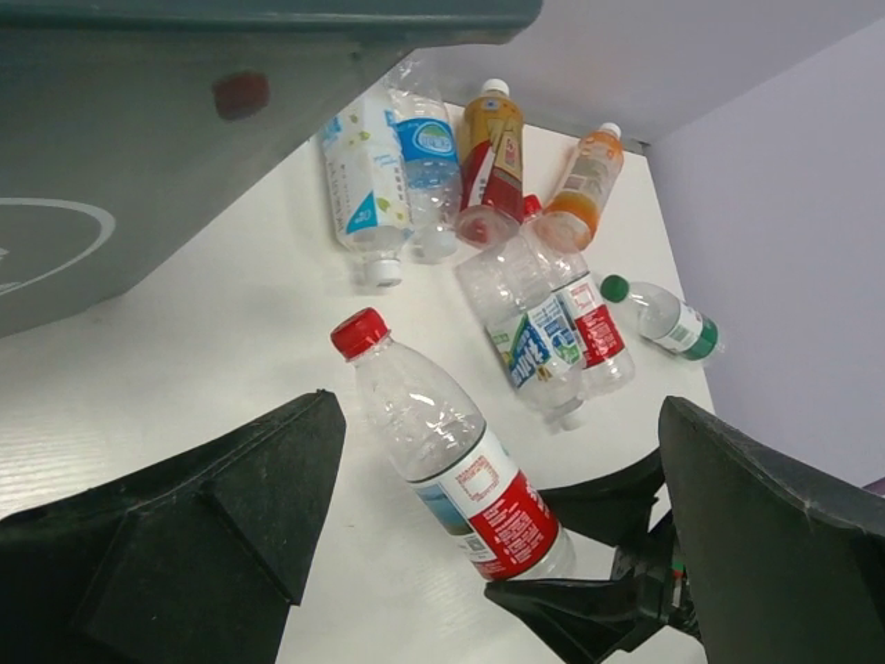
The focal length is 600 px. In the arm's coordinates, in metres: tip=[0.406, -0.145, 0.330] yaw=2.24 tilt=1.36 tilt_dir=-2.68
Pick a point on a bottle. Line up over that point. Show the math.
Bottle: at (458, 469)
Going straight down, the gripper lands at: (160, 507)
Error right in the image ~ 0.122 m
Error up in the image ~ 0.022 m
Image right, in the arm's axes = (cos(yaw), sin(yaw)) = (cos(2.24), sin(2.24)) = (-0.620, 0.784)
Image up, in the arm's axes = (-sin(yaw), cos(yaw)) = (-0.784, -0.620)
Move = error right * image right + error up * image up = 0.122 * (-0.620, 0.784) + 0.022 * (-0.784, -0.620) = (-0.093, 0.082) m
Target = tip + move = (0.406, -0.145) + (-0.093, 0.082) = (0.313, -0.063) m
Length of the move = sqrt((-0.093)**2 + 0.082**2) = 0.124 m
Lined up already (within 0.02 m)? 0.124 >= 0.02, so no
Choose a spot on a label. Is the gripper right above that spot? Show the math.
Label: at (486, 505)
Going straight down, the gripper lands at: (160, 507)
Error right in the image ~ 0.146 m
Error up in the image ~ 0.003 m
Image right, in the arm's axes = (cos(yaw), sin(yaw)) = (cos(2.24), sin(2.24)) = (-0.620, 0.784)
Image up, in the arm's axes = (-sin(yaw), cos(yaw)) = (-0.784, -0.620)
Move = error right * image right + error up * image up = 0.146 * (-0.620, 0.784) + 0.003 * (-0.784, -0.620) = (-0.093, 0.113) m
Target = tip + move = (0.406, -0.145) + (-0.093, 0.113) = (0.313, -0.032) m
Length of the move = sqrt((-0.093)**2 + 0.113**2) = 0.146 m
Lined up (within 0.02 m)? 0.146 >= 0.02, so no
